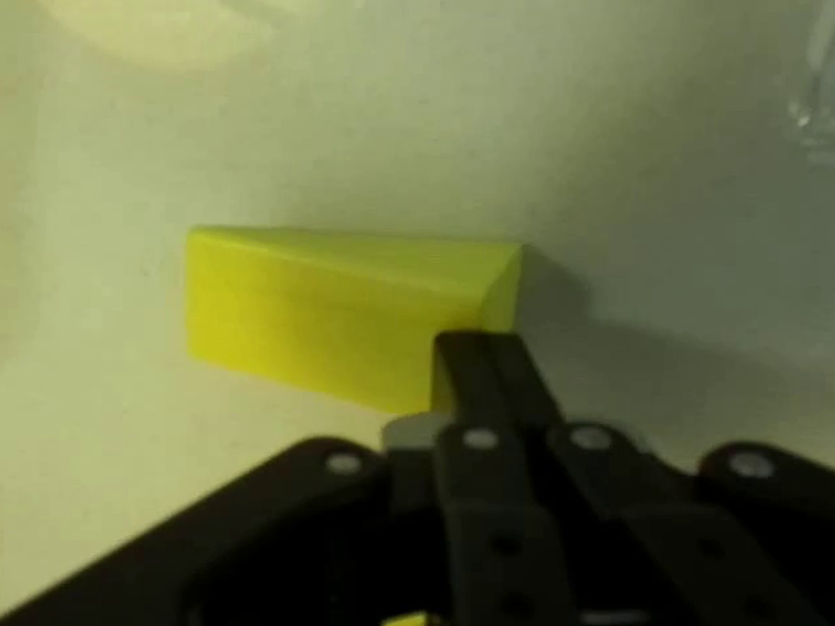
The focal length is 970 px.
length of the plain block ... 6 cm
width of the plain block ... 3 cm
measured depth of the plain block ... 18 cm
